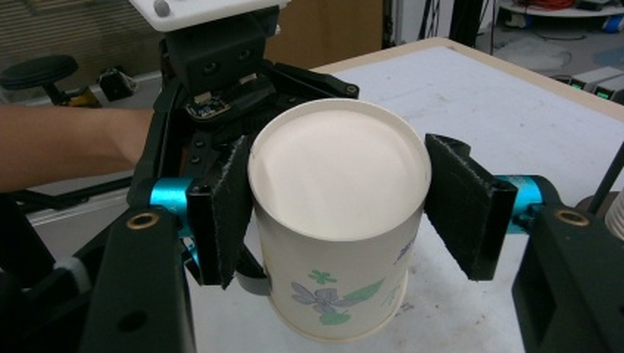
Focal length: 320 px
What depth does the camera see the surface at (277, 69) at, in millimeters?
187 millimeters.
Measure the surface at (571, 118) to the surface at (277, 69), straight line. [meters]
0.379 meters.
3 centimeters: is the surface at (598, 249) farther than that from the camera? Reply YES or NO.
YES.
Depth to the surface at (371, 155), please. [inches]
3.6 inches.
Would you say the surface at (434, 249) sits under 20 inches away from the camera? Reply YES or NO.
YES.
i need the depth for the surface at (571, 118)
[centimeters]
37.6 centimeters.
